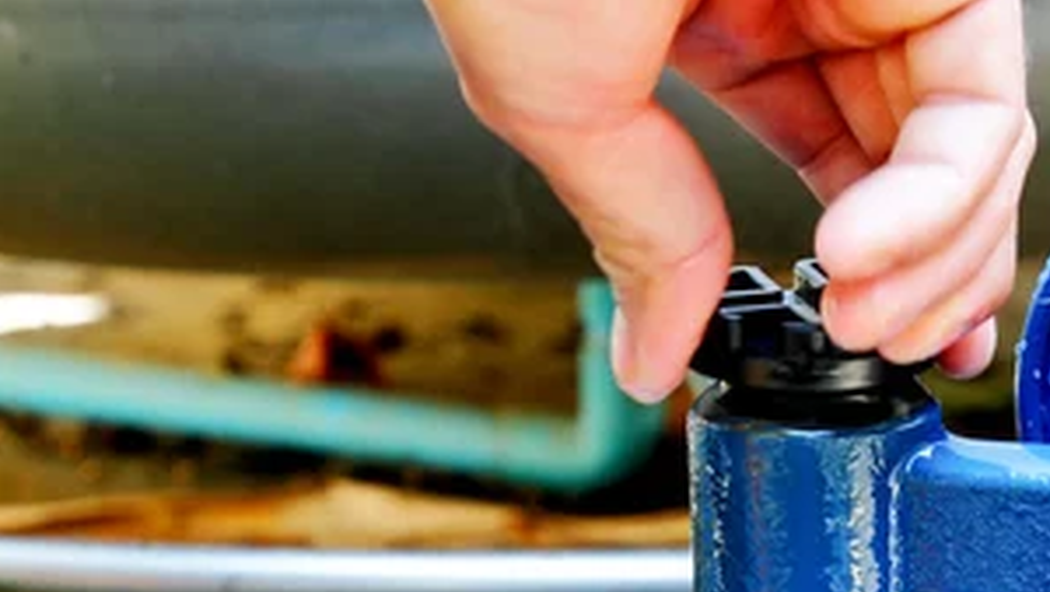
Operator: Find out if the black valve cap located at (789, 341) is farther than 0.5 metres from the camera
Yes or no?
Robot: Yes.
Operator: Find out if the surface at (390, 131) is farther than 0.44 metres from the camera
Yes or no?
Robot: Yes.
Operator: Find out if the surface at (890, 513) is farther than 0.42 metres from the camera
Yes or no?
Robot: Yes.
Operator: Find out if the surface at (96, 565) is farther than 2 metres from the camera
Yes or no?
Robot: No.
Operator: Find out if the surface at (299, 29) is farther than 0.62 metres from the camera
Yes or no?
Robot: Yes.
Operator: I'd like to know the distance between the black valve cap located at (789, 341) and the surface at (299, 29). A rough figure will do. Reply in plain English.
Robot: The Euclidean distance from the black valve cap located at (789, 341) to the surface at (299, 29) measures 39 centimetres.
